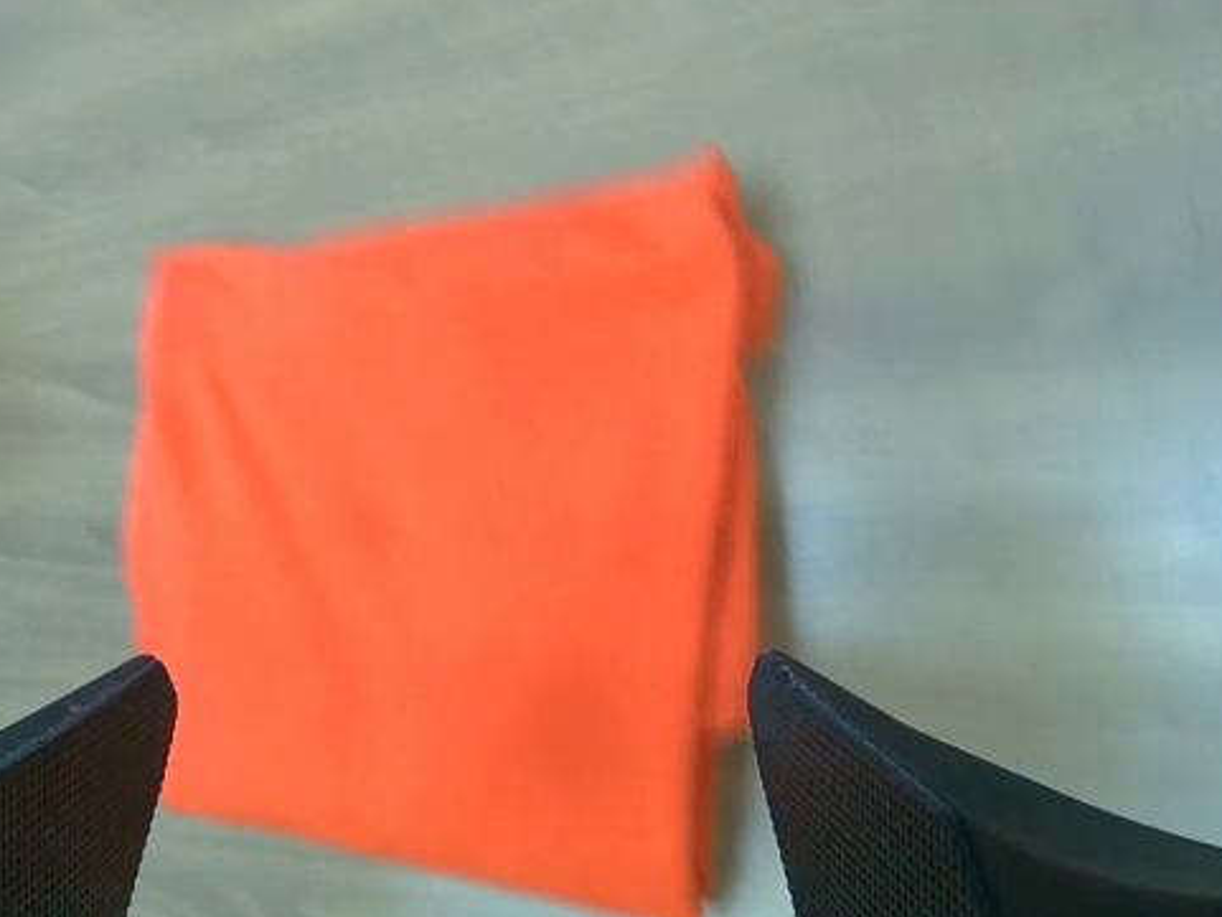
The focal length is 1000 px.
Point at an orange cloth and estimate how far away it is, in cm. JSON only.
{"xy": [445, 496], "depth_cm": 32.8}
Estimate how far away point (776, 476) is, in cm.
29.9
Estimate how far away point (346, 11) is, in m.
0.383
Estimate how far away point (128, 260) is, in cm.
44.1
